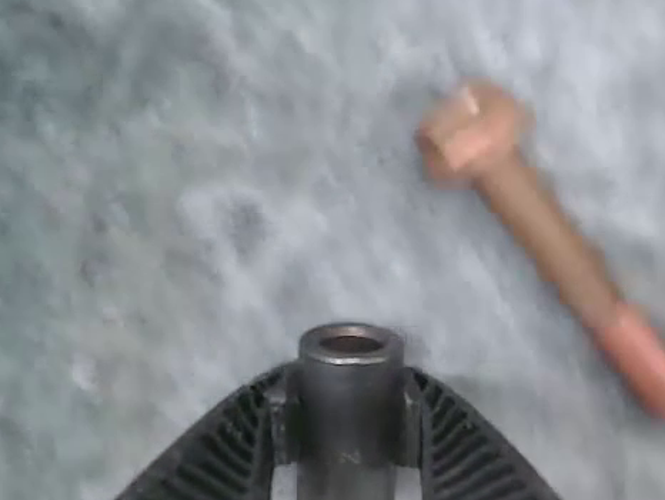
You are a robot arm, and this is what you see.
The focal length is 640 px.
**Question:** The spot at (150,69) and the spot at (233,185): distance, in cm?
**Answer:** 2.1 cm

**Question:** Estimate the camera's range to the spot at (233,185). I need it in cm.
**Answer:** 10.6 cm

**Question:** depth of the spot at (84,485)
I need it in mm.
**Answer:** 116 mm

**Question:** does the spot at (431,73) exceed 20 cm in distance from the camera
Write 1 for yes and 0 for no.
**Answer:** 0

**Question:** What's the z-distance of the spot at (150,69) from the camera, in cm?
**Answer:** 10.3 cm

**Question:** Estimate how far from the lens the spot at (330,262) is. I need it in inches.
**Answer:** 4.3 in

